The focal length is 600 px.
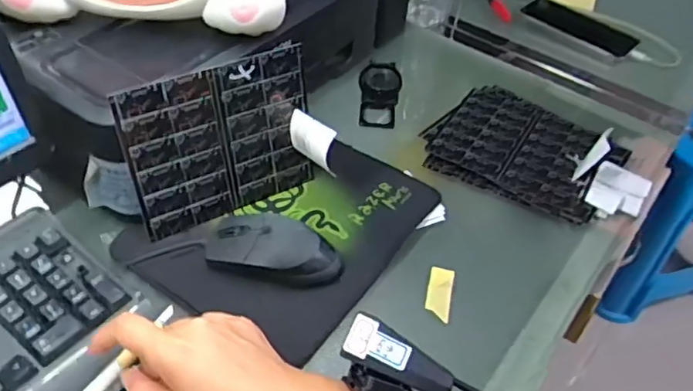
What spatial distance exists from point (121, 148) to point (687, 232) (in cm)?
194.9

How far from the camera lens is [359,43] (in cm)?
71.3

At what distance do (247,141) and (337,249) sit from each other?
12.8cm

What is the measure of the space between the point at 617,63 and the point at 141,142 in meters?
0.688

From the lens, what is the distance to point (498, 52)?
1.053 meters

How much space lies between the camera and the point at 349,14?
659 millimetres

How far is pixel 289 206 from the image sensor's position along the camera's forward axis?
576 mm

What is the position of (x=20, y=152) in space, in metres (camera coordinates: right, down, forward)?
(-0.262, -0.034, 0.480)

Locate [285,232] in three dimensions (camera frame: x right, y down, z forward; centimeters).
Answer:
(-5.2, 3.1, 50.8)

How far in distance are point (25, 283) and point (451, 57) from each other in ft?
2.218

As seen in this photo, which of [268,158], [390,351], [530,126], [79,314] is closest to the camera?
[390,351]

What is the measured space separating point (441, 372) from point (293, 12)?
0.411 metres

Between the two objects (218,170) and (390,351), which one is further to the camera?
(218,170)

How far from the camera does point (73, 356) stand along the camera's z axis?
1.376ft

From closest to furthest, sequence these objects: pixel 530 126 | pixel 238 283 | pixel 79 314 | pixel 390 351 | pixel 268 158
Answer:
1. pixel 390 351
2. pixel 79 314
3. pixel 238 283
4. pixel 268 158
5. pixel 530 126

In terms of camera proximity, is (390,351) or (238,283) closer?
(390,351)

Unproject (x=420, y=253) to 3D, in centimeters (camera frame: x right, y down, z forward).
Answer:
(6.7, 5.2, 53.7)

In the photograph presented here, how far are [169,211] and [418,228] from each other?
228mm

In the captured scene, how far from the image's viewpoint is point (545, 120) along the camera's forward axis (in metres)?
0.709

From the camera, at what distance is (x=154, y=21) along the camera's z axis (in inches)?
21.56

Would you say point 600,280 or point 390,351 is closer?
point 390,351

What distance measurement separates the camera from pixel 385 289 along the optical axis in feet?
1.710

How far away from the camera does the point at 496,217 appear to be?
1.910 feet
